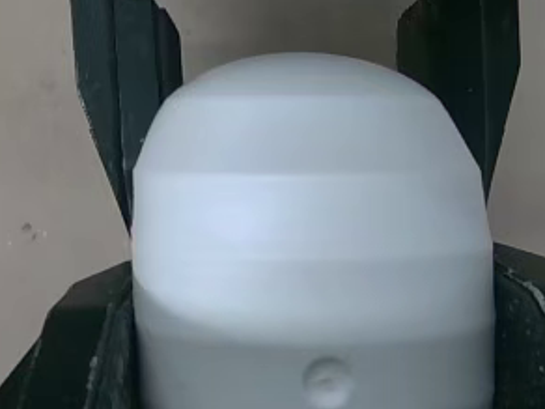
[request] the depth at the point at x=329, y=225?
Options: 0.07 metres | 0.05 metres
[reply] 0.07 metres
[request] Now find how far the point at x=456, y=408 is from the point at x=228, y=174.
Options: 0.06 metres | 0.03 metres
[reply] 0.03 metres
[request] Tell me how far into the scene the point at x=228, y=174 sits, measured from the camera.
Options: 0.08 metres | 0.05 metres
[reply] 0.08 metres
